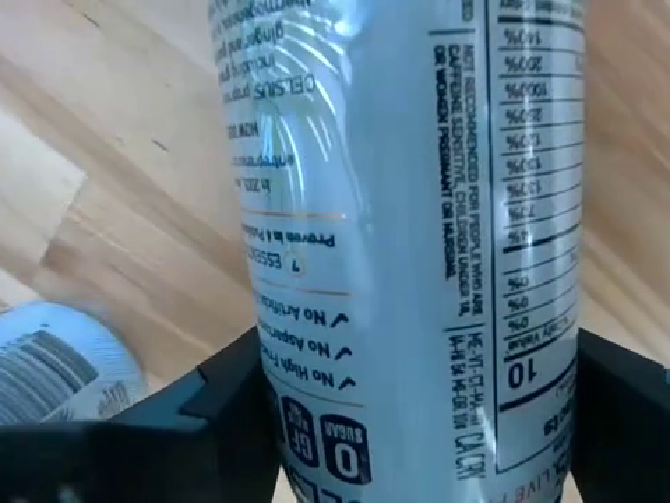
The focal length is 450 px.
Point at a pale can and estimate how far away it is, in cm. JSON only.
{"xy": [415, 210], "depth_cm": 5.7}
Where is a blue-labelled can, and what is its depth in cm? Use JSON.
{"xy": [11, 370], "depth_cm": 10.4}
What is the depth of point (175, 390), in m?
0.066
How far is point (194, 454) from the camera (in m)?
0.054
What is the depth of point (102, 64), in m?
0.117
